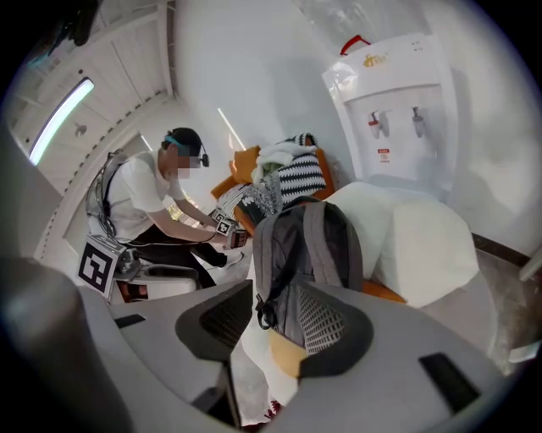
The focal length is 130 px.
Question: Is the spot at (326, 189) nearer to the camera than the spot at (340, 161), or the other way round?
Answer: the spot at (340, 161)

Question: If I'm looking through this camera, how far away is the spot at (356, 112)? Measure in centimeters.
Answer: 23.9 centimeters

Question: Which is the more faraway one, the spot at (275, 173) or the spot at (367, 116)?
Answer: the spot at (275, 173)

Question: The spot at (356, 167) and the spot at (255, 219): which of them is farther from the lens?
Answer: the spot at (255, 219)

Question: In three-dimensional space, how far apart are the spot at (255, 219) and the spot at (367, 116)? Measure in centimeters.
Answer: 54.9 centimeters

